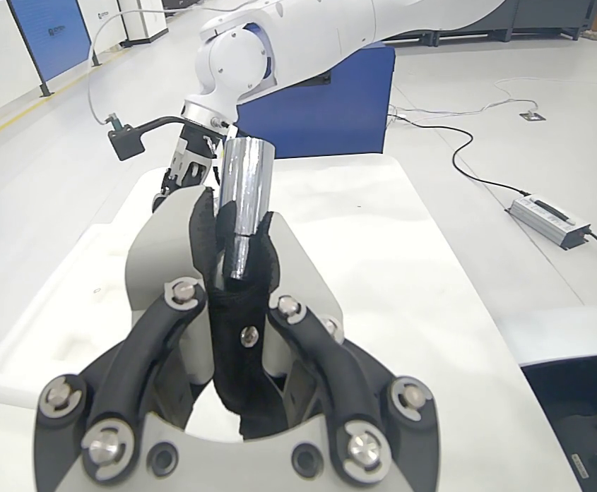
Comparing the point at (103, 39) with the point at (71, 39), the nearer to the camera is the point at (71, 39).
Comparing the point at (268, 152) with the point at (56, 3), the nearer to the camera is the point at (268, 152).
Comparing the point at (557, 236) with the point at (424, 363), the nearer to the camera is the point at (424, 363).
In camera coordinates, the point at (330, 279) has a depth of 1.7ft.
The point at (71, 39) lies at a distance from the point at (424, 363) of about 18.2ft.
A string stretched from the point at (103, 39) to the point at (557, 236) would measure 20.3ft.
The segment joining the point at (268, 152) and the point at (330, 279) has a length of 1.3ft.
